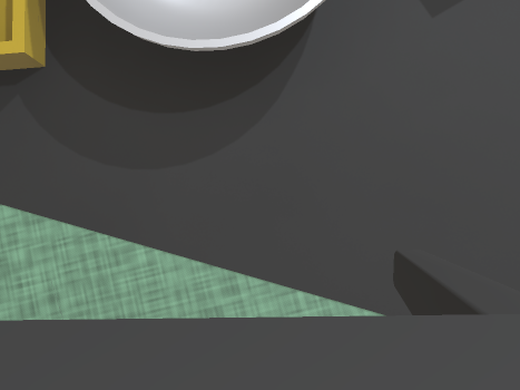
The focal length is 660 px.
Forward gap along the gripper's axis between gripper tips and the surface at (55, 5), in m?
Roughly 0.173 m.
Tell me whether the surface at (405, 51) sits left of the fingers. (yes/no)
No.
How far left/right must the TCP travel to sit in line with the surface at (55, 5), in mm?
46 mm left.
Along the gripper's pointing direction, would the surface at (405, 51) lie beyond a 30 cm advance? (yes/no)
No.
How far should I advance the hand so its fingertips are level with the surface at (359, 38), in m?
Roughly 0.144 m.
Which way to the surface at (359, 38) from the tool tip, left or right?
Right.
